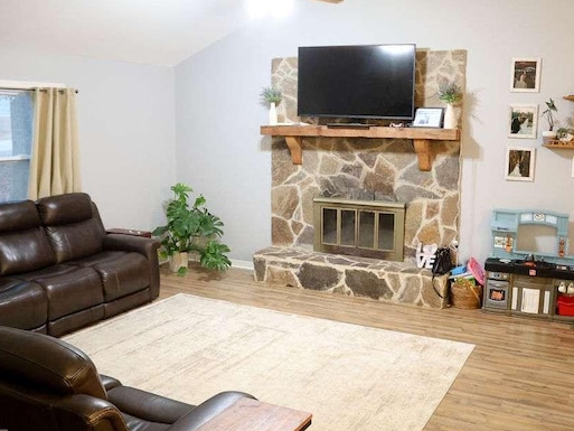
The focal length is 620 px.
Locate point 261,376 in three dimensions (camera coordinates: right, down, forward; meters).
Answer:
(-0.17, 1.08, 4.14)

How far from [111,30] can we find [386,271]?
3416mm

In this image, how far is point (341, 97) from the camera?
6070 millimetres

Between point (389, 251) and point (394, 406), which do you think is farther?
point (389, 251)

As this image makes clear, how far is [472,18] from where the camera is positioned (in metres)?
5.57

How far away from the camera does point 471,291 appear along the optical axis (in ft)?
18.1

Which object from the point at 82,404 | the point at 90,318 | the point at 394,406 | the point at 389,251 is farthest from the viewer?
the point at 389,251

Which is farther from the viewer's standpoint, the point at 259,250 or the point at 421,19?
the point at 259,250

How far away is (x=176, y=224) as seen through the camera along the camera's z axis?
21.7ft

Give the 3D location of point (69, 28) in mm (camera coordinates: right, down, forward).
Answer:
(-1906, -1641, 5430)

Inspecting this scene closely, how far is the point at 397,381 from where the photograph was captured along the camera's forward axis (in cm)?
406

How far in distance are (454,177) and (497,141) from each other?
1.66ft

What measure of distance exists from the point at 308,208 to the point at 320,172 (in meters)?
0.41

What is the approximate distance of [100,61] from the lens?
622 cm

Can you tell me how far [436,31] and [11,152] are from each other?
405 centimetres

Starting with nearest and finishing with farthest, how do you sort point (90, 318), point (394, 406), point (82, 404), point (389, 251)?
point (82, 404)
point (394, 406)
point (90, 318)
point (389, 251)

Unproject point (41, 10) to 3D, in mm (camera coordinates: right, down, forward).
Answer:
(-1979, -1655, 4998)

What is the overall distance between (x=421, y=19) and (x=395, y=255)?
2.28 meters

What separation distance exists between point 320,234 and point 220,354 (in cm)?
230

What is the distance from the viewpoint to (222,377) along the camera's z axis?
13.5ft

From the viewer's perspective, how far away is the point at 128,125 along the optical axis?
6.61 m

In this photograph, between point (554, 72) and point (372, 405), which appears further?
point (554, 72)

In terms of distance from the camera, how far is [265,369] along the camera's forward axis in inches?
167
